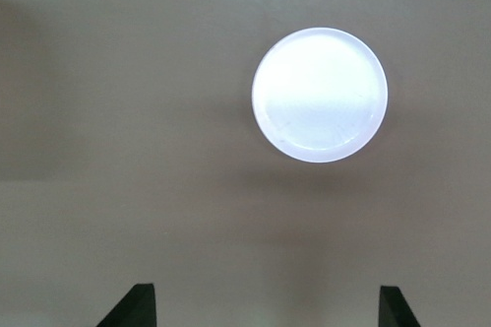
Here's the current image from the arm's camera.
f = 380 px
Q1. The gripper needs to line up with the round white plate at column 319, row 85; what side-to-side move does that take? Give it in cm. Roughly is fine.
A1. 5 centimeters right.

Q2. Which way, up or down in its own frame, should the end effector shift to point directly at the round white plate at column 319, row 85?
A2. Up.

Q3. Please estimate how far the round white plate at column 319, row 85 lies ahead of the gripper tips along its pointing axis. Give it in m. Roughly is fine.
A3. 0.37 meters.

